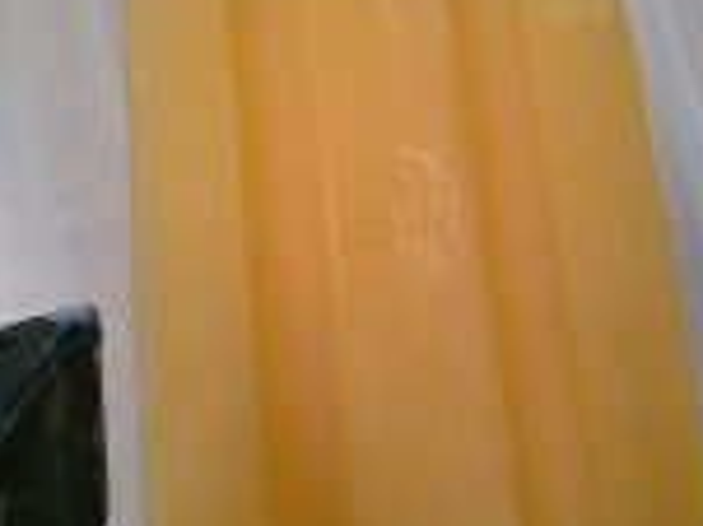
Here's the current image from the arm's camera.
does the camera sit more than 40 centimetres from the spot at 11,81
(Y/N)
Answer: N
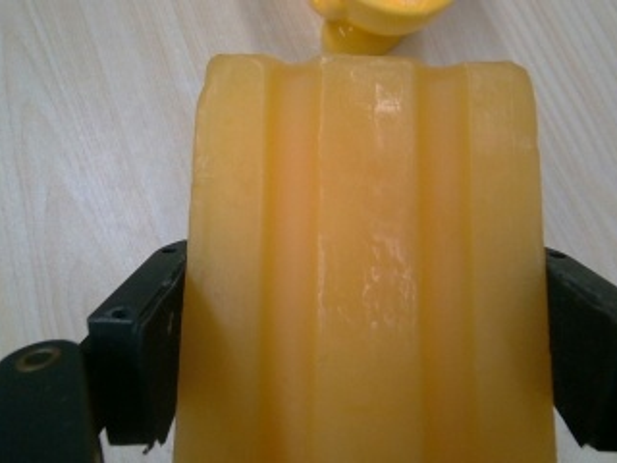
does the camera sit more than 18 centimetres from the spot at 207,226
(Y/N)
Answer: N
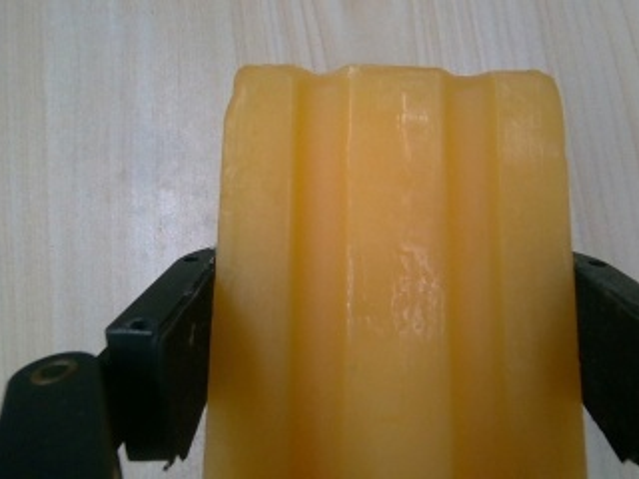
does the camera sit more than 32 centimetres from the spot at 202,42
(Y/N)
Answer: N
